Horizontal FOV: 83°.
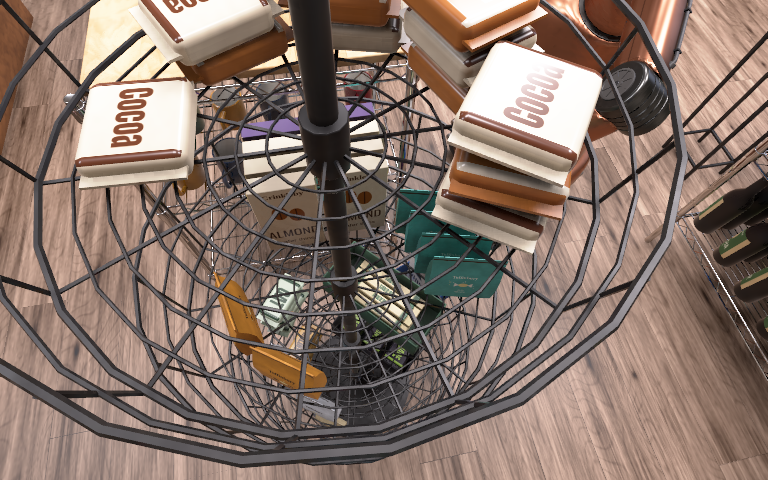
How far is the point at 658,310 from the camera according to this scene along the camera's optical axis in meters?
1.568

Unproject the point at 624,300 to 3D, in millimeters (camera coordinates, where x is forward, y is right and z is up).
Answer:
(221, 121, -31)

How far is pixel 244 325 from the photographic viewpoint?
0.532 meters

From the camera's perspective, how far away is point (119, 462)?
50.98 inches

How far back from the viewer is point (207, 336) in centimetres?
147.3

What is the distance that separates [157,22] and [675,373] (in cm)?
172.7

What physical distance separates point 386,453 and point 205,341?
1.435 meters

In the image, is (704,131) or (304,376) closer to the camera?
(304,376)

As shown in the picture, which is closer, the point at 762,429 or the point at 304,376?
the point at 304,376

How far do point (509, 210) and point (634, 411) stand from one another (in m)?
1.435

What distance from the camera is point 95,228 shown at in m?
1.644

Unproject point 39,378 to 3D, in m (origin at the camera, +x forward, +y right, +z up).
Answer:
(1.395, -1.099, -0.442)

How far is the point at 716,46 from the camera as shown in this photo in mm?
2231

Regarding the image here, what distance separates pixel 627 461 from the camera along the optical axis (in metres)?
1.341

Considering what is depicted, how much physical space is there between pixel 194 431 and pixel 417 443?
117mm

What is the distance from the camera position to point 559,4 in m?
0.972

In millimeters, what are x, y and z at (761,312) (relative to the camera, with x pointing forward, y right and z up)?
(1578, 1362, -262)

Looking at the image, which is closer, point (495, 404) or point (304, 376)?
point (495, 404)

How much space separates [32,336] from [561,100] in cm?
34.2

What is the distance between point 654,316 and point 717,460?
1.518 feet

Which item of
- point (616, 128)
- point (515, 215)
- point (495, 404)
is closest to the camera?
point (495, 404)

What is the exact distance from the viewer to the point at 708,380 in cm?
146.1

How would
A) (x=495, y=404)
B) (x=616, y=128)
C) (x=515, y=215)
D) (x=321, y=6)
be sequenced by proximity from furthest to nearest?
(x=616, y=128), (x=515, y=215), (x=321, y=6), (x=495, y=404)
